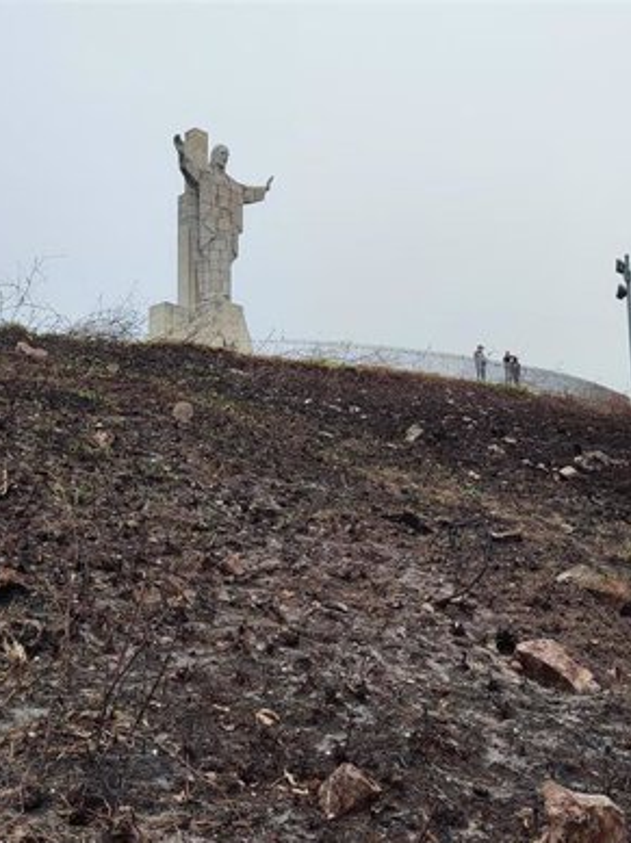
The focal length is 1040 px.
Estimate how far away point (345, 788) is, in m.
2.81
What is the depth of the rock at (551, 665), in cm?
391.6
